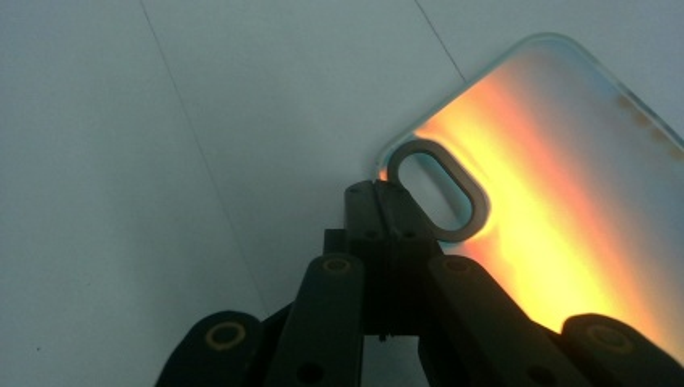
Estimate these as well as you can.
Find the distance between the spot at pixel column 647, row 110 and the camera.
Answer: 10.8 cm
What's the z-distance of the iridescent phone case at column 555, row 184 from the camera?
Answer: 10.8 cm
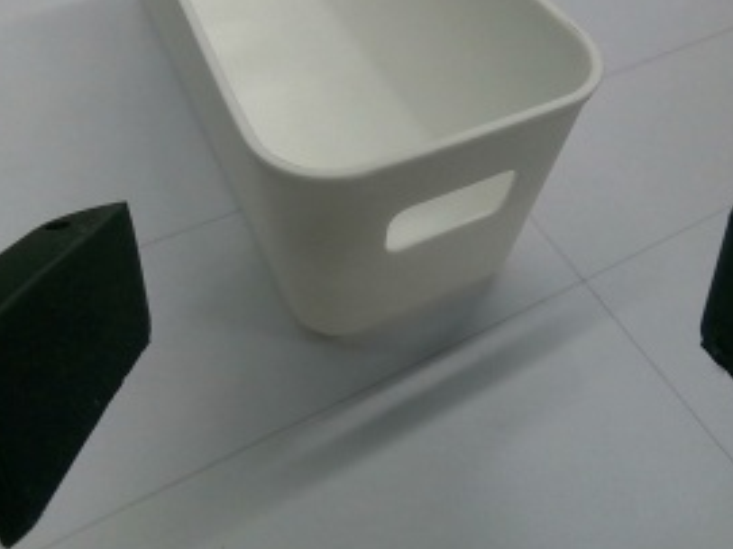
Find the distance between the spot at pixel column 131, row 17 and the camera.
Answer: 31.6 cm
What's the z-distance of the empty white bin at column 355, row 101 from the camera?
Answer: 28.0 cm
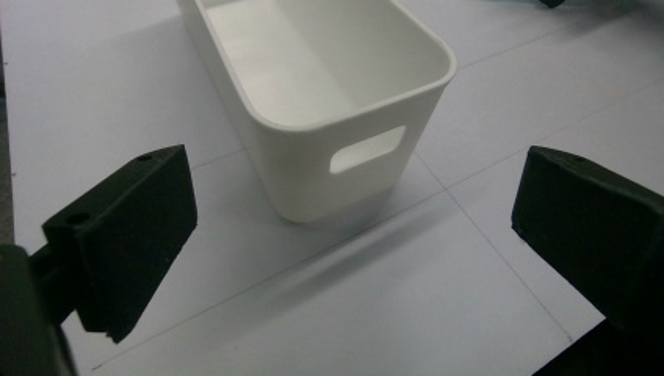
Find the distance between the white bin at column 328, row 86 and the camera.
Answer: 27.4 cm
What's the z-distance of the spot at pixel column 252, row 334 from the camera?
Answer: 17.7 cm
